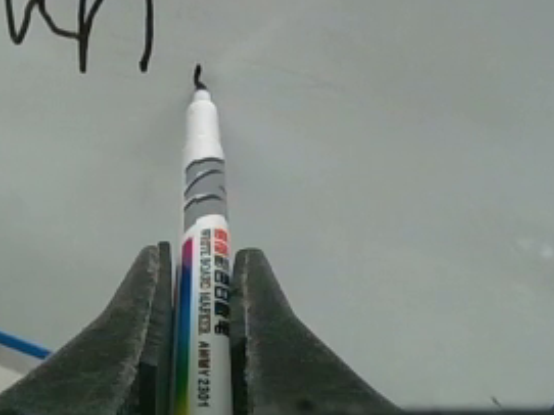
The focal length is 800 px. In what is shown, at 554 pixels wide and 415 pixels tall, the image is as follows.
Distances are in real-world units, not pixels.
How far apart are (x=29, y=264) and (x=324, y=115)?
11.9cm

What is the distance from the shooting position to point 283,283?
0.254 m

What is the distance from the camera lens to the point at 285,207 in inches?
9.32

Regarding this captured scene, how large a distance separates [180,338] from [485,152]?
12.3 cm

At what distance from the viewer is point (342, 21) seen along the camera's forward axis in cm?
19.9

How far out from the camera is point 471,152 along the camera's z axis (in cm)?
21.4

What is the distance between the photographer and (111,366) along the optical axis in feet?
0.304

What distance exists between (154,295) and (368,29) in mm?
106

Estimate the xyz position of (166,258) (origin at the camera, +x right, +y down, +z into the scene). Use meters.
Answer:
(-0.020, 0.009, 0.143)

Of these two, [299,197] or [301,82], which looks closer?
[301,82]

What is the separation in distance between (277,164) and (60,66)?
6.7cm

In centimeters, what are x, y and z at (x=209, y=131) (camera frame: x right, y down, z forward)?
(-1.6, -1.8, 18.6)

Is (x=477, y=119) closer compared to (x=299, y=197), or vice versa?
(x=477, y=119)

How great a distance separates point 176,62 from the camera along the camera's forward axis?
214mm

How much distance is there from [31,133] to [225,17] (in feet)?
0.244

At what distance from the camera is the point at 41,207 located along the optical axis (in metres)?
0.255

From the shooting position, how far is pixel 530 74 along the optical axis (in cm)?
19.8

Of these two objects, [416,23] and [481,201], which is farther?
[481,201]

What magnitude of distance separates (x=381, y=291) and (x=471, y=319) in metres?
0.028

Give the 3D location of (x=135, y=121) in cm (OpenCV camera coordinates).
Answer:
(-4.1, -2.5, 22.8)

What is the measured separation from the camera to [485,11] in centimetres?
19.1
